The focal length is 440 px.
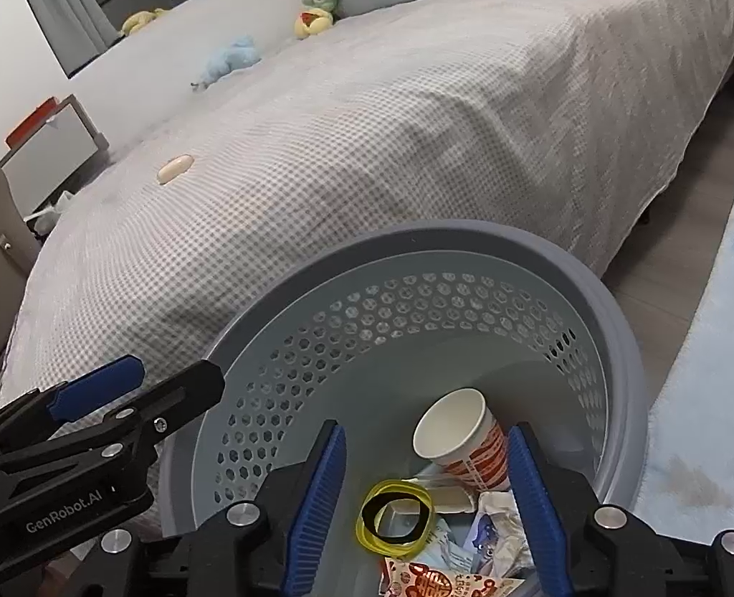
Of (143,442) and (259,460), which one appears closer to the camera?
(143,442)

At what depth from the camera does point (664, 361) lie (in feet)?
1.893

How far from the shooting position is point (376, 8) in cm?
130.8

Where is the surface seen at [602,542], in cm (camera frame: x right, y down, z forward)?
(4.2, 4.5, 6.3)

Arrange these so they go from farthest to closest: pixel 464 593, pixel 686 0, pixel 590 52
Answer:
1. pixel 686 0
2. pixel 590 52
3. pixel 464 593

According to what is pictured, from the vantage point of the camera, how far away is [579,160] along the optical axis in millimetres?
496

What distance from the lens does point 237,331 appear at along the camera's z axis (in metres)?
0.296

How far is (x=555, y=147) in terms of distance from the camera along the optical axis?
0.468 meters

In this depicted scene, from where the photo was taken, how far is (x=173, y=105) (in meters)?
1.474

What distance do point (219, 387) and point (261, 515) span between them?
10.1cm

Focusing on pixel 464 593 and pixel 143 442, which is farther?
pixel 464 593

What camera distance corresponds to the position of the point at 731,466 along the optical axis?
0.388 ft

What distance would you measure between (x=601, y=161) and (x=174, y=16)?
166.5cm

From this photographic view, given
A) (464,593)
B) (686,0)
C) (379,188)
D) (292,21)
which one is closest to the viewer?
(464,593)

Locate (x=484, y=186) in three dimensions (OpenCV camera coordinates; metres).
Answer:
(0.118, -0.116, 0.429)

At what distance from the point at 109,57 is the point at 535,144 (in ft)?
5.353

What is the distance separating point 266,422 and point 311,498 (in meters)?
0.240

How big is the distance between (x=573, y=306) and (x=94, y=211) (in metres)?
0.757

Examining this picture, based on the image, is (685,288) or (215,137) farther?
(685,288)

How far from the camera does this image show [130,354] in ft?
0.996

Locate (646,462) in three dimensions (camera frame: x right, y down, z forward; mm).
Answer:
(109, 65, 139)

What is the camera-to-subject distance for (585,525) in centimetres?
6.8

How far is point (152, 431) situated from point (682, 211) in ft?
3.308
